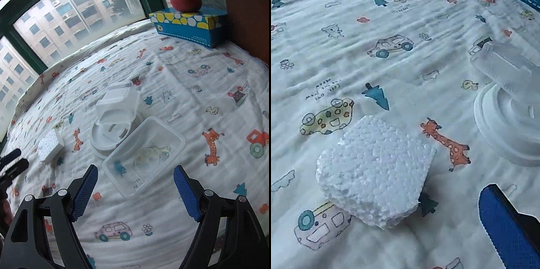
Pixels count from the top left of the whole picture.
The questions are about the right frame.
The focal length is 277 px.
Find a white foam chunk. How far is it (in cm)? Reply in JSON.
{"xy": [377, 177], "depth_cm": 16.0}
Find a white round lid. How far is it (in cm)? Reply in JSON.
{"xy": [519, 123], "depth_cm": 21.5}
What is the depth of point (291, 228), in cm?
16.0
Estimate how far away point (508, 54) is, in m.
0.245
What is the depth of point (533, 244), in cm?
6.6
